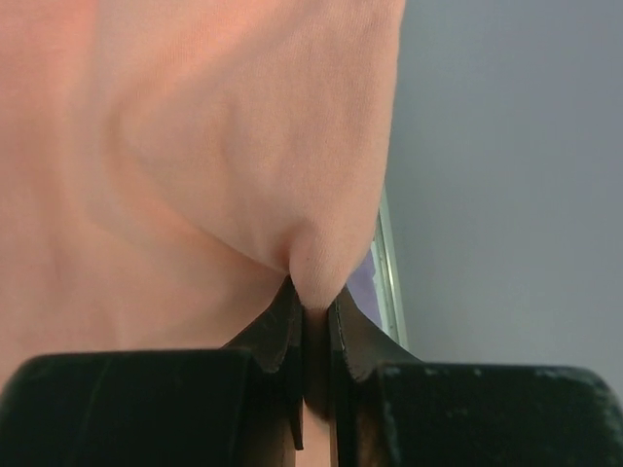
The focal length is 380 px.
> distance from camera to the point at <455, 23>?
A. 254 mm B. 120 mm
A
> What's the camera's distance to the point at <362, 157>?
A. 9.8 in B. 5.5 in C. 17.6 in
B
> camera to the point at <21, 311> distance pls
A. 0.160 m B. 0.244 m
A
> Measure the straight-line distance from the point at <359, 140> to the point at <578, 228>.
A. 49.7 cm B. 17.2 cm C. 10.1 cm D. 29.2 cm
B
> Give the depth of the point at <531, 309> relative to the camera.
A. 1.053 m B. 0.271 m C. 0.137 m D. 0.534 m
B
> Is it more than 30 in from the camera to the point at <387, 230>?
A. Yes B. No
B
